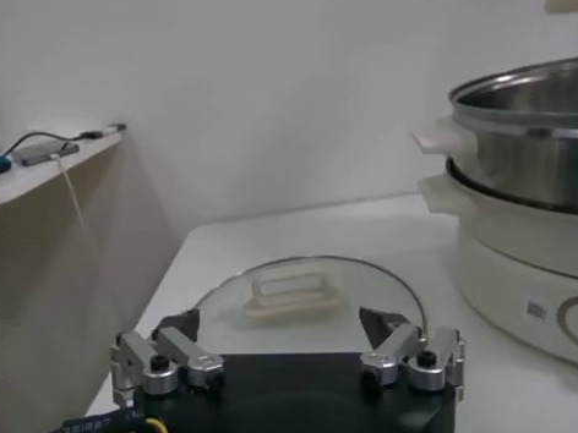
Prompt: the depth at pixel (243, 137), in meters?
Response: roughly 0.736 m

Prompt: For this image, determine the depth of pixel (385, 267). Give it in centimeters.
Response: roughly 54.8 cm

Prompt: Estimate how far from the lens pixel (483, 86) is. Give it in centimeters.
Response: roughly 47.0 cm

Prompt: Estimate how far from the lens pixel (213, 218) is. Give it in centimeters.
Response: roughly 79.4 cm

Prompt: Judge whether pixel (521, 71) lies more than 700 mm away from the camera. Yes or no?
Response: no

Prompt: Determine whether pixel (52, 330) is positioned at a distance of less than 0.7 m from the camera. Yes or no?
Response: no

